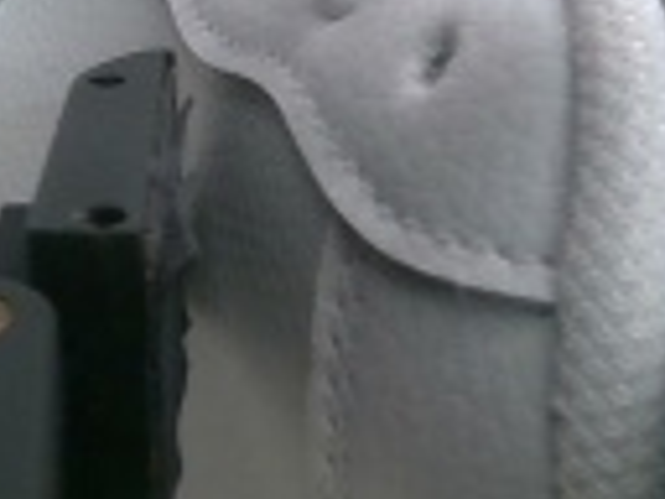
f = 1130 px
How far away does the spot at (x=449, y=179) sit from the point where this was shot?
0.082 meters
What's the distance from my viewpoint to the spot at (x=262, y=335)?
0.090 meters
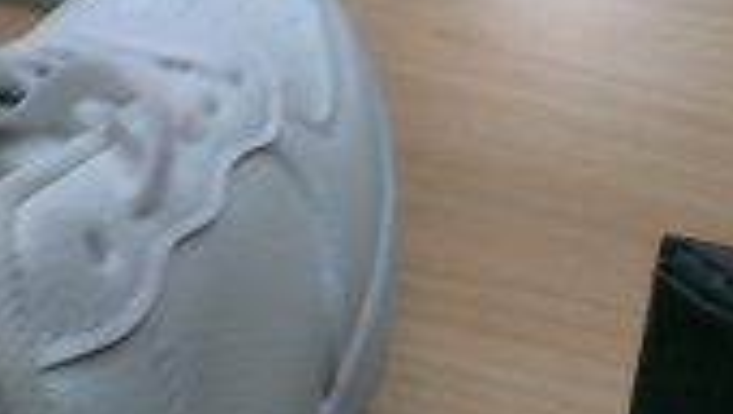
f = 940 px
How far away does the spot at (x=506, y=209) sit from the point where this was shot?
0.270 meters
What's the distance from my viewpoint to the spot at (x=584, y=53)?
0.320 meters
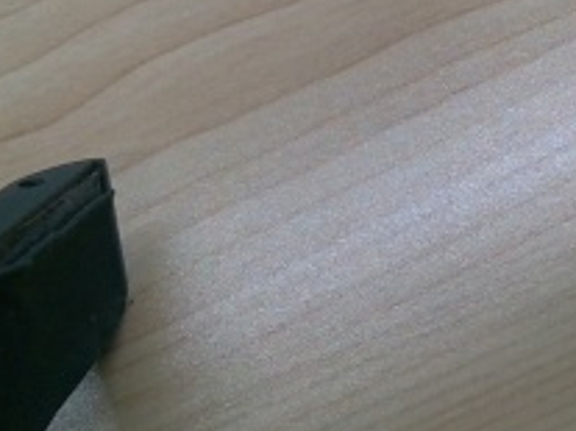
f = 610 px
How far away does the spot at (x=379, y=109) sit from the point where this was shot?
0.107 meters
What's the distance from my viewpoint to the spot at (x=377, y=335)?
0.094 meters
